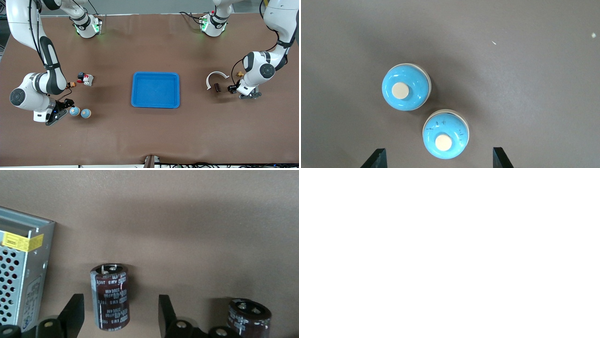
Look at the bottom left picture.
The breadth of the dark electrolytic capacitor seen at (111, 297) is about 2.7 centimetres.
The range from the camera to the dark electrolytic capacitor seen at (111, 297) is 15.6 centimetres.
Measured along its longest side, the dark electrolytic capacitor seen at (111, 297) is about 5.2 centimetres.
